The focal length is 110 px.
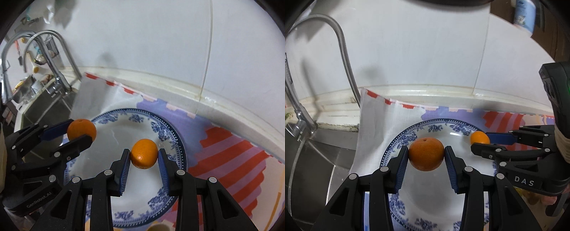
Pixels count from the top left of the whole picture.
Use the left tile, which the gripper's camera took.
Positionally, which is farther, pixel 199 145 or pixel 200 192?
pixel 199 145

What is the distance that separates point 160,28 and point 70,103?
375 mm

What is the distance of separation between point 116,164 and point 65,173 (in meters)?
0.155

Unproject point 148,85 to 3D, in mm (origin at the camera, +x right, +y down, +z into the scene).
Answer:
(9, -77, 222)

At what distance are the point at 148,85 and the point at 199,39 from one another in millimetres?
141

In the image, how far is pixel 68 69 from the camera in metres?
0.432

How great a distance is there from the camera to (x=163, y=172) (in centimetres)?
9.0

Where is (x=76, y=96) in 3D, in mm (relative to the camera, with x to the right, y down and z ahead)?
(-144, -56, 197)

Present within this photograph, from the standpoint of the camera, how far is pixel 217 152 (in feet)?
0.510

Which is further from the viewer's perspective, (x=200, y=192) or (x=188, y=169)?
(x=188, y=169)

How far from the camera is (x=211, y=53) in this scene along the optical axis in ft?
0.358

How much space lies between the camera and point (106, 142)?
0.645 feet

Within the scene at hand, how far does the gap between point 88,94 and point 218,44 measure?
258mm

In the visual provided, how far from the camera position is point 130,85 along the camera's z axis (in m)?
0.254

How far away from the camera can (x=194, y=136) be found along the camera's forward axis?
0.180m

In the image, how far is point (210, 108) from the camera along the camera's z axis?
168 millimetres

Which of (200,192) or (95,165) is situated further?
(95,165)

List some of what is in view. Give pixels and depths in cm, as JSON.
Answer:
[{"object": "mat", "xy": [231, 151], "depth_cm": 14.8}]
